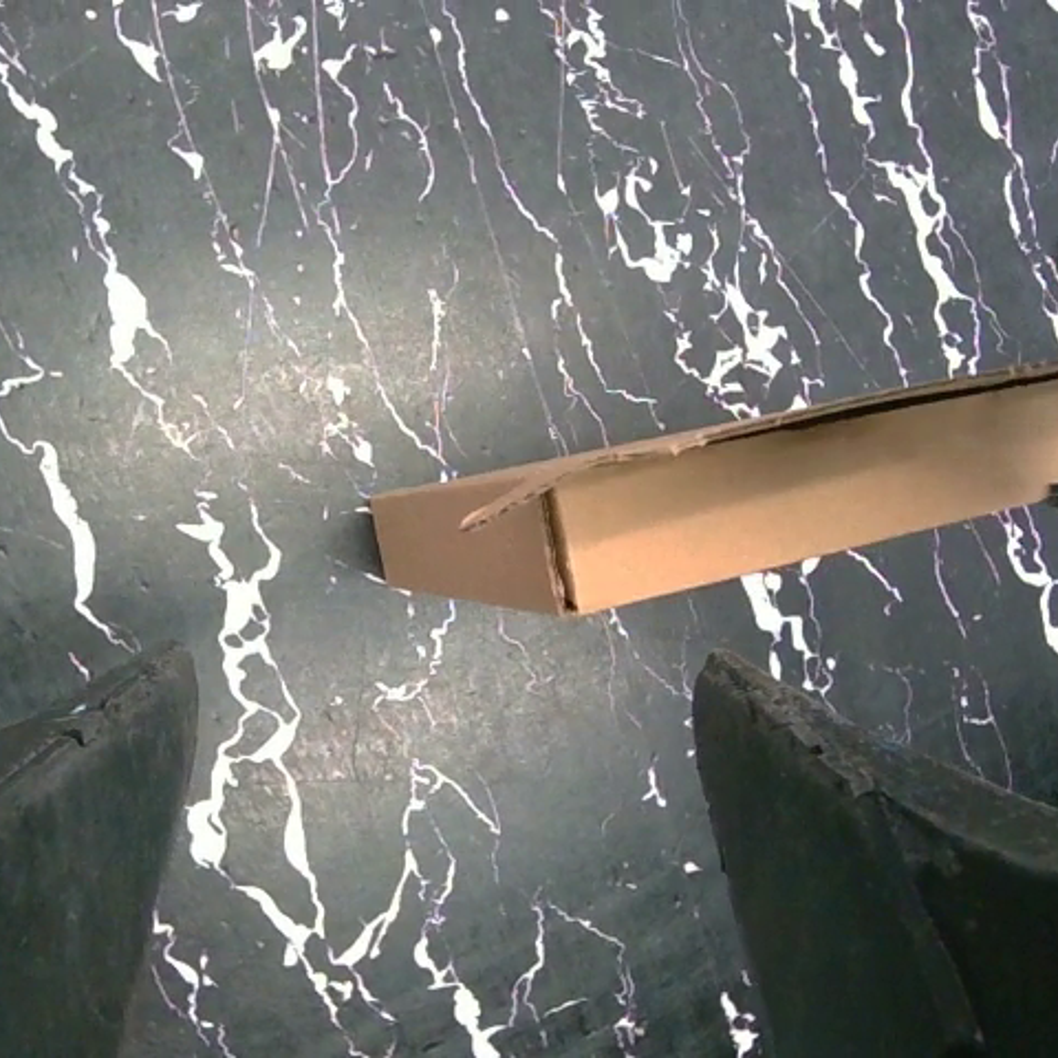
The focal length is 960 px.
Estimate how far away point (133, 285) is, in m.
0.291
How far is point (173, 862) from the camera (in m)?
0.295
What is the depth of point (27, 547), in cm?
28.1
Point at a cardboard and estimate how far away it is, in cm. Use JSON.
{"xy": [580, 534], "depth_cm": 19.5}
